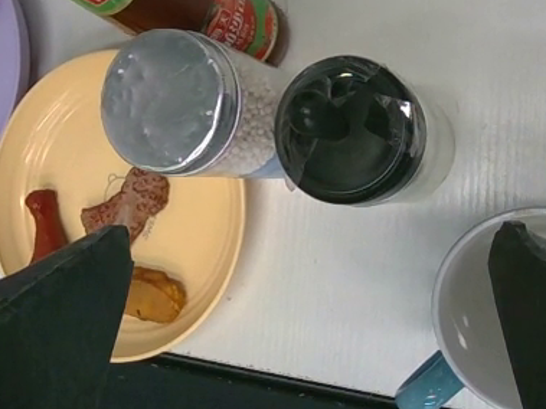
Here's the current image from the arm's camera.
| depth of the point at 61,0 | 0.45 m. |
| depth reading for the point at 12,336 | 0.10 m. |
| the point at 368,66 observed depth | 0.25 m. |
| distance camera to the point at 39,95 | 0.43 m. |
| greater camera distance (the point at 108,205, the point at 117,317) | The point at 108,205. |
